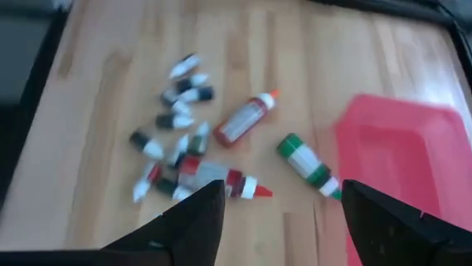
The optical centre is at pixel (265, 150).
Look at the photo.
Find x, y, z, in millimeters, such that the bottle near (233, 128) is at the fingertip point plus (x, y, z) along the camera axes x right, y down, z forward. (-51, -47, 244)
